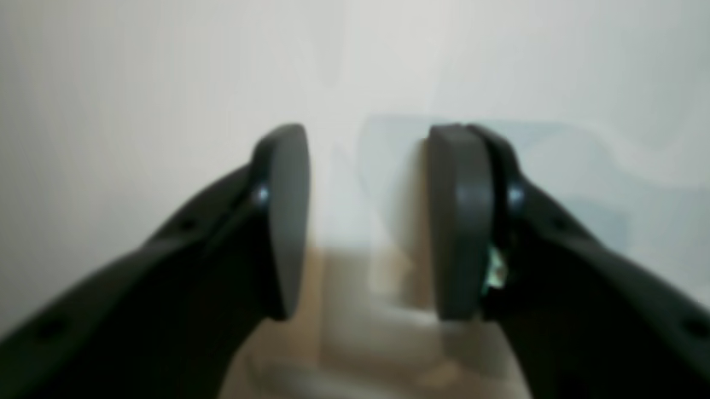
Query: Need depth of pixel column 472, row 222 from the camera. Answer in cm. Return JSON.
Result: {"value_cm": 8.6}
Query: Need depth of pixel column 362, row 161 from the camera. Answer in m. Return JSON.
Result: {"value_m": 0.141}
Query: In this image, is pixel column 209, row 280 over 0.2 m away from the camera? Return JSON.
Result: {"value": false}
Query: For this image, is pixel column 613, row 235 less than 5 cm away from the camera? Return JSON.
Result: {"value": false}
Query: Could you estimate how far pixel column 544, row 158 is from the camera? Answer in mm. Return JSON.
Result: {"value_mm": 113}
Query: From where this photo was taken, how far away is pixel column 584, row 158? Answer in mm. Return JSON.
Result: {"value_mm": 109}
